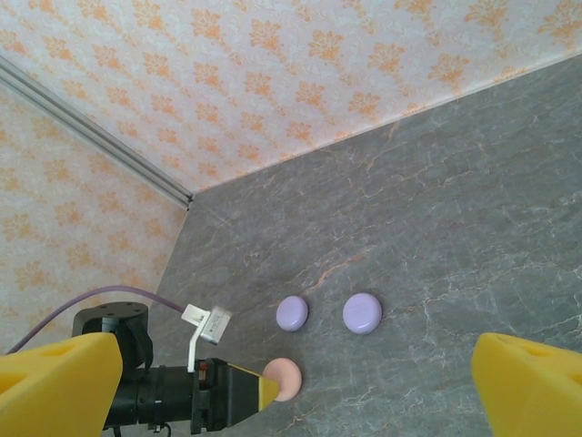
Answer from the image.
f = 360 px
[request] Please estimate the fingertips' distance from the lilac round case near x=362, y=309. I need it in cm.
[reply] 35.2
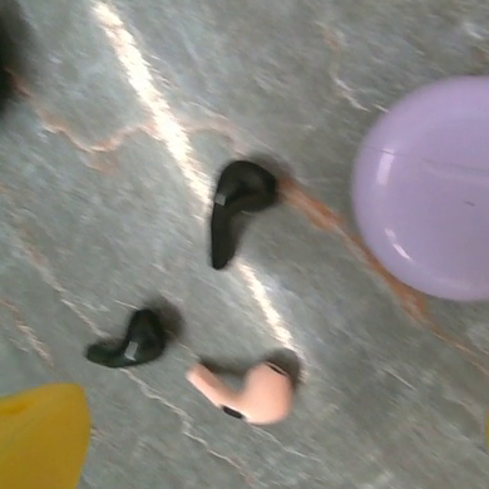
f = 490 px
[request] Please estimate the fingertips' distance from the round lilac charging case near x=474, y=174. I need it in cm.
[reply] 6.0
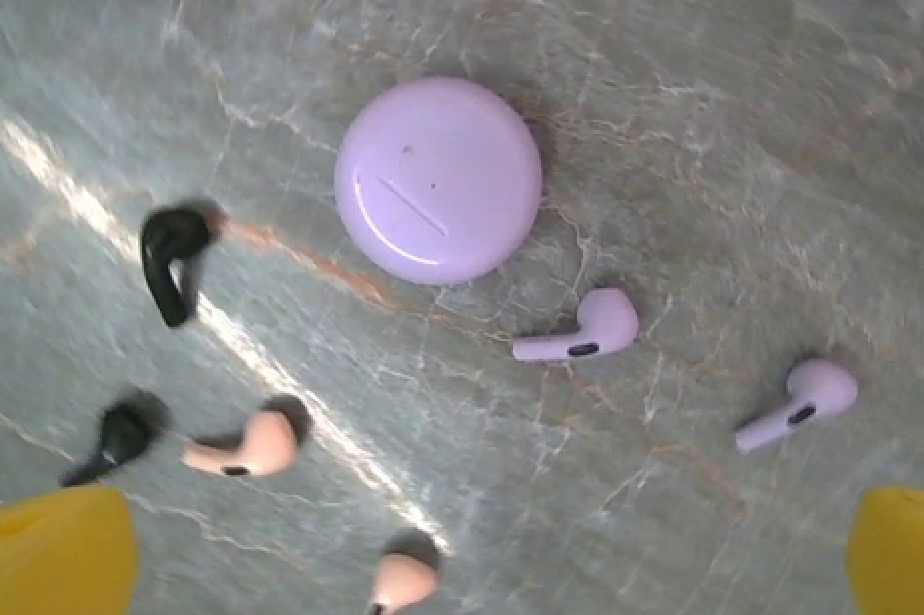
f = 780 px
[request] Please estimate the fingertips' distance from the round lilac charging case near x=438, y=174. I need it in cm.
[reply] 10.0
